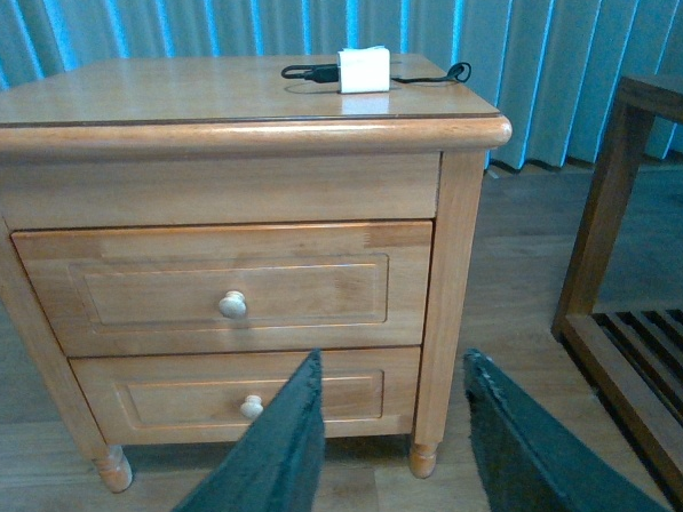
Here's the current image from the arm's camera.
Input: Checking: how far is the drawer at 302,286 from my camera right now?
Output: 433 mm from the camera.
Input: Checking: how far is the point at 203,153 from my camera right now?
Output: 356 mm from the camera.
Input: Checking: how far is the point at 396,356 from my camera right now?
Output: 486 mm from the camera.
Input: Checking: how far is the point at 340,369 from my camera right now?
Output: 494 mm from the camera.
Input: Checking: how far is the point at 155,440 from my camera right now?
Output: 548 mm from the camera.
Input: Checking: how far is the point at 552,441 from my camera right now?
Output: 68 mm from the camera.
